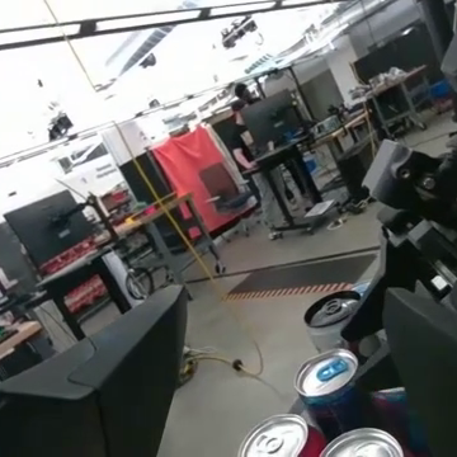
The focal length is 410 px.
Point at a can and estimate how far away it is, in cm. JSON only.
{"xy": [283, 437], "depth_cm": 28.9}
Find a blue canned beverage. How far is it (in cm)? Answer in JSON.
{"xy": [325, 378], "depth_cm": 30.7}
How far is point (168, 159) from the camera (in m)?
5.22
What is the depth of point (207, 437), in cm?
206.3
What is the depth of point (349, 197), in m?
4.57
